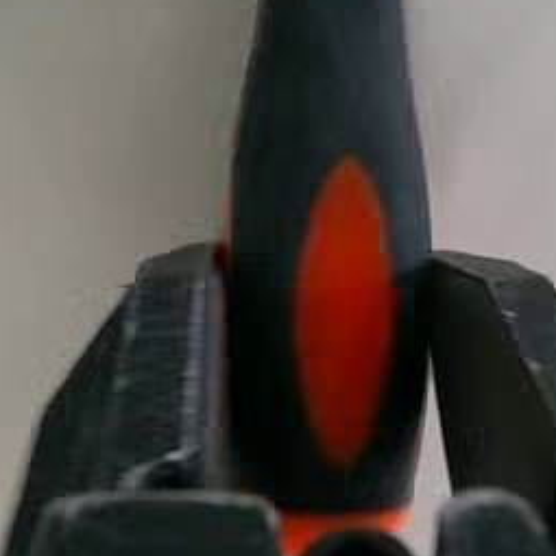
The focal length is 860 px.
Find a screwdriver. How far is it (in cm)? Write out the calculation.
Location: (330, 203)
Opposite edges: (236, 144), (419, 144)
Size in the image = 419 − 236 = 183 px
Actual size ≈ 2.1 cm
Distance from the camera = focal length × actual size ÷ size in the image = 860 × 2.1 ÷ 183 = 9.9 cm
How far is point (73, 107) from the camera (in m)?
0.109
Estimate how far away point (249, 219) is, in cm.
9.3
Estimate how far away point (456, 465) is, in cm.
9.1
